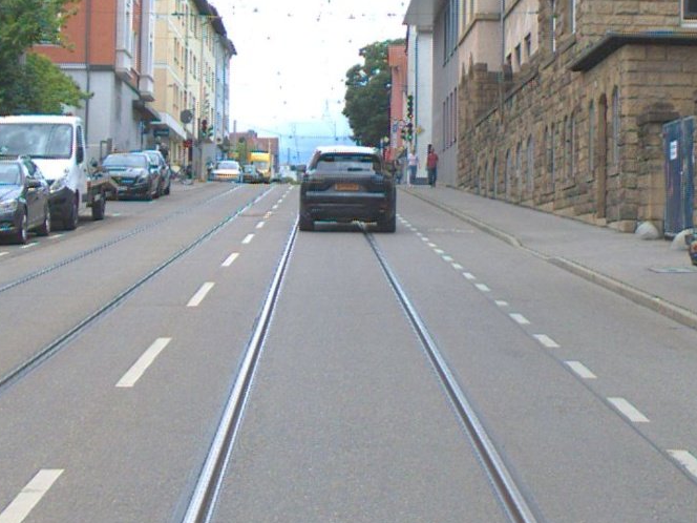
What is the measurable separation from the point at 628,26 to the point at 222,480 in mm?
31004

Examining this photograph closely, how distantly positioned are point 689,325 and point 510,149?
124ft

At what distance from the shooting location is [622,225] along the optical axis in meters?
33.2

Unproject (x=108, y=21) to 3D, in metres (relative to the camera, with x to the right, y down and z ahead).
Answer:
(-10.33, -9.83, 72.76)

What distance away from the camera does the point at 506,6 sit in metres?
63.9

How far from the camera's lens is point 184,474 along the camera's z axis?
8.48 metres

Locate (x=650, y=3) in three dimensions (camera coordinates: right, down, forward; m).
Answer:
(6.86, -5.56, 38.08)

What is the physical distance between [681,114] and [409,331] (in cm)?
1635

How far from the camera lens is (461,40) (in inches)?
2802

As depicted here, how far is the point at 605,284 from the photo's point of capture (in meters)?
21.4

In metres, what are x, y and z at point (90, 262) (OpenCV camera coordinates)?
(-3.64, 0.00, 24.14)

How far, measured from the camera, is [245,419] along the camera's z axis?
10376mm

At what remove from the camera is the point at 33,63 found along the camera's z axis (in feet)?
192

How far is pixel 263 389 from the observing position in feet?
37.4

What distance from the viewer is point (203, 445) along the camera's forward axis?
9285 millimetres
